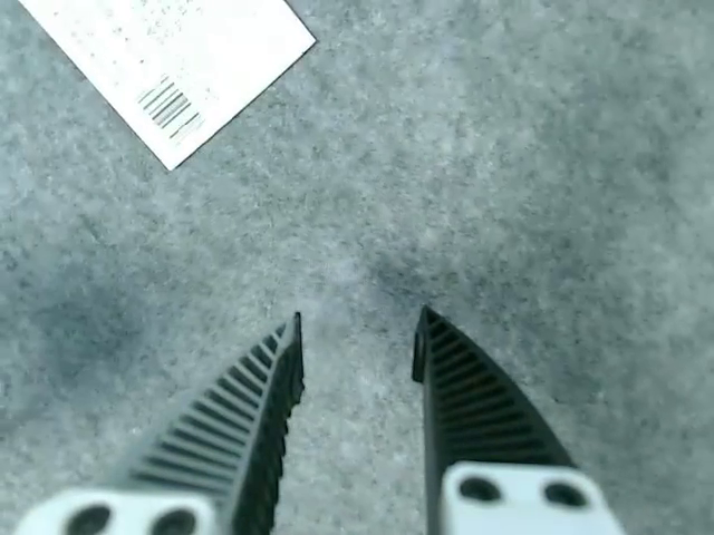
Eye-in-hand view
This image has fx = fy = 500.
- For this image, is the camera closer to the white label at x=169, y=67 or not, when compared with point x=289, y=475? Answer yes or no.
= Yes
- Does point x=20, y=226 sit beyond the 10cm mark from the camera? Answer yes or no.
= Yes
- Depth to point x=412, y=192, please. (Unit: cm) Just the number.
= 16.3
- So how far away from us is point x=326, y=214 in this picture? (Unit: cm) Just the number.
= 16.4
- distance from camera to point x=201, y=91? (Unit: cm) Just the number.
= 15.7
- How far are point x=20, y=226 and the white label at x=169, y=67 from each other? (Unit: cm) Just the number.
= 7.0
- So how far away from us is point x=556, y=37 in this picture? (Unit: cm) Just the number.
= 15.5
